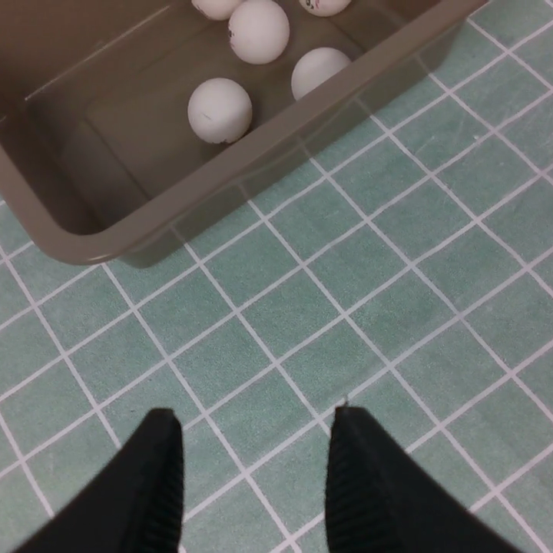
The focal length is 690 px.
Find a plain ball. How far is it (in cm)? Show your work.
Pixel: (252, 28)
Endpoints: (230, 32), (289, 32)
Apparent span = 289 - 230 = 59 px
Real span ≈ 3.9 cm
Depth = focal length · real span / apparent span = 690 · 3.9 / 59 = 45.6 cm
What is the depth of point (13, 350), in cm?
41.2
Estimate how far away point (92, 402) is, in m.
0.392
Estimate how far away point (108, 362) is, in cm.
40.1
